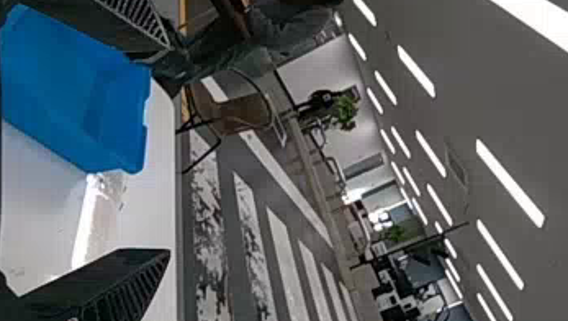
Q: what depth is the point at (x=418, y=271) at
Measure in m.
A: 9.503 m
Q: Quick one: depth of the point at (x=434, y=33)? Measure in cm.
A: 432.3 cm
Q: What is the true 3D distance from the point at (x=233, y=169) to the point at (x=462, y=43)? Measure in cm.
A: 282.9 cm
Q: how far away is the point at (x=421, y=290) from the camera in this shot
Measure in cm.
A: 949.5 cm
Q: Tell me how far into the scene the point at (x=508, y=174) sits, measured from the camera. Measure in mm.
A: 4061 mm
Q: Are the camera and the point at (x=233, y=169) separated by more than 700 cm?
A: no
